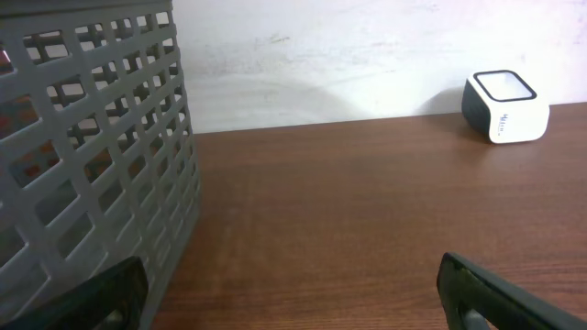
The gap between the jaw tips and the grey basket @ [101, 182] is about 14 centimetres.
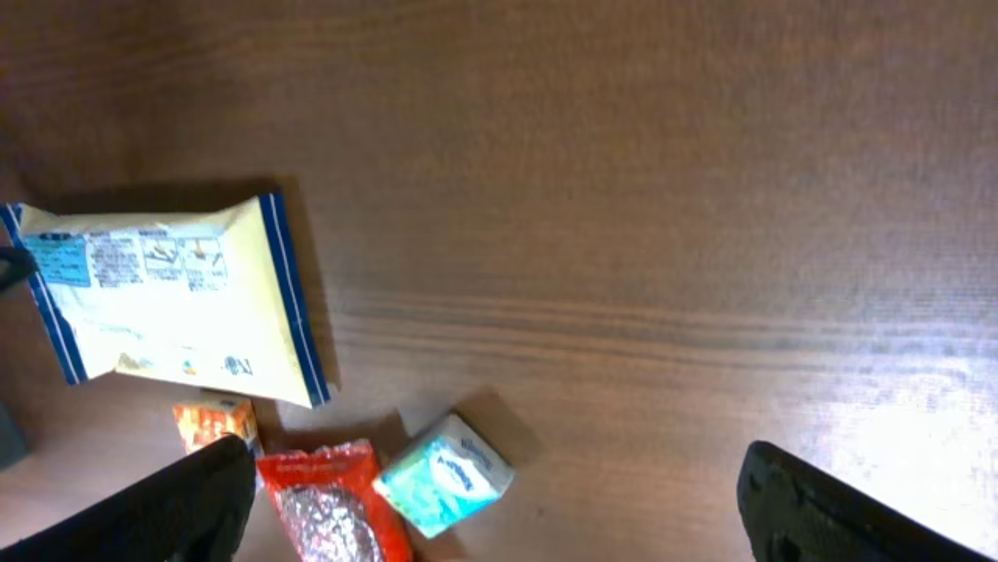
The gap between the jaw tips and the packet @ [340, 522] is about 29 centimetres.
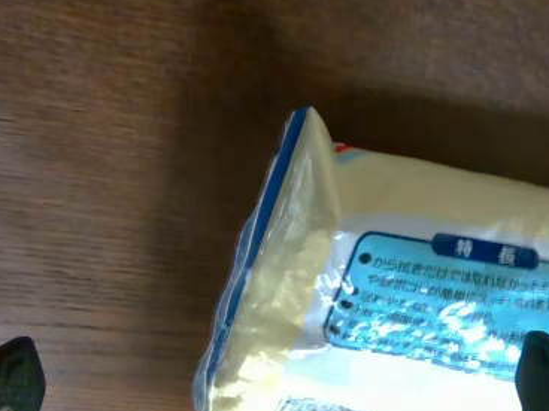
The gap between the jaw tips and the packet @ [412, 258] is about 4 centimetres.
